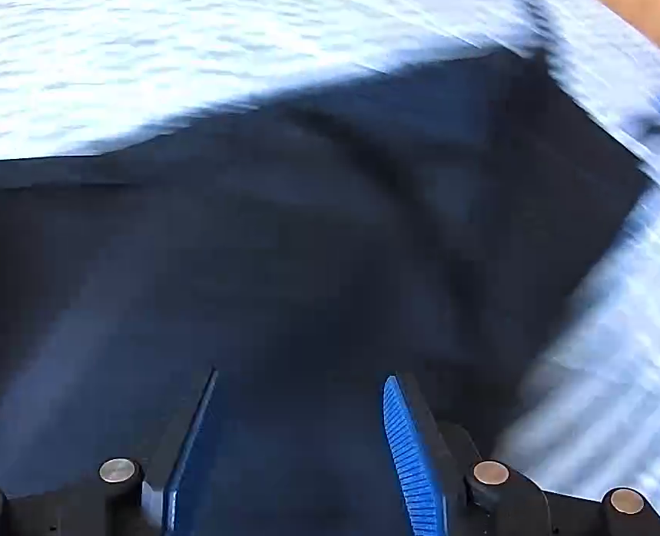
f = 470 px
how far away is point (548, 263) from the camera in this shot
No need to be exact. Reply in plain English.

Point (548, 263) appears at a camera distance of 27 cm.

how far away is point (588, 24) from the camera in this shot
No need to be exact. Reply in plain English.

Point (588, 24) appears at a camera distance of 51 cm.

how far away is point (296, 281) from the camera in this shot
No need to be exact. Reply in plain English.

Point (296, 281) appears at a camera distance of 23 cm.

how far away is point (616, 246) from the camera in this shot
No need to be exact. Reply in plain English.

Point (616, 246) appears at a camera distance of 29 cm.

